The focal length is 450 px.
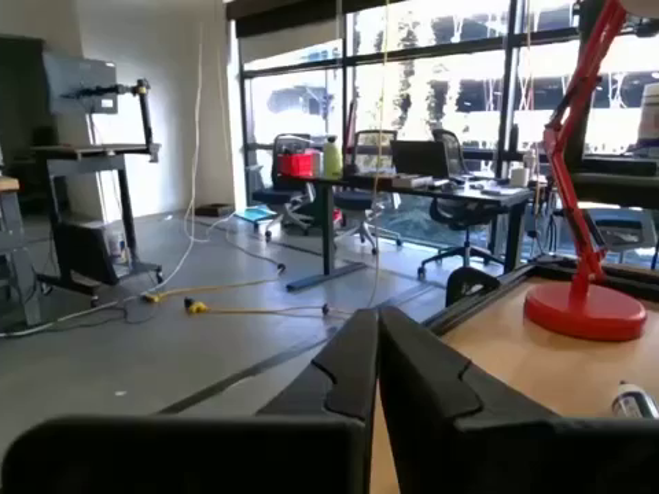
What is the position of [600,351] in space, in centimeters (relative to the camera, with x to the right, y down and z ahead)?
(31.9, 12.4, 51.3)

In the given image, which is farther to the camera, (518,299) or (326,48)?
(326,48)

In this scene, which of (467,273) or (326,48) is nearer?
(467,273)

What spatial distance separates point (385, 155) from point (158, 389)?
2.040 meters

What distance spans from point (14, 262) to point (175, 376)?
1.377 metres

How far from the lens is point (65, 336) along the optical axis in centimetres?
258.5

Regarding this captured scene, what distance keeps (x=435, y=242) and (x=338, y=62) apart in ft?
5.925

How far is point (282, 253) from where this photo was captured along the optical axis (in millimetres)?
4232

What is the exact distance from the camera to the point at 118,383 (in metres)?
2.091

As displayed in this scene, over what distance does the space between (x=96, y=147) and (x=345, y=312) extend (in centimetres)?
174.4

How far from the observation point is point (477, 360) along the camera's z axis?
499 millimetres

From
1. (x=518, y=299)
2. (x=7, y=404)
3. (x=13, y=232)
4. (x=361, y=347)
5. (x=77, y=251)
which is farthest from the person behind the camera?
(x=77, y=251)

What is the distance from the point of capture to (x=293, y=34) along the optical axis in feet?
12.843

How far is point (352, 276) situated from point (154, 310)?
1.487 metres

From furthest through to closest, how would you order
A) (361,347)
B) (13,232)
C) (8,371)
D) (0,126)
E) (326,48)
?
(326,48) → (13,232) → (0,126) → (8,371) → (361,347)

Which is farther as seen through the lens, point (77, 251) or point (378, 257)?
point (378, 257)

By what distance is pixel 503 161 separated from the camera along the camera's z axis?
9.285ft

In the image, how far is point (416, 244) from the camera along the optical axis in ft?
13.980

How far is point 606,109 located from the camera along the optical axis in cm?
235.5

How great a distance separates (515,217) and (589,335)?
1.720 m

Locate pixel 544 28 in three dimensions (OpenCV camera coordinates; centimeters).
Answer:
(120.0, -122.2, 245.4)

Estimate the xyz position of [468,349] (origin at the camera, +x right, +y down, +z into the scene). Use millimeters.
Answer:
(166, 122, 524)

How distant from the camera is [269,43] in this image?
4.088 metres
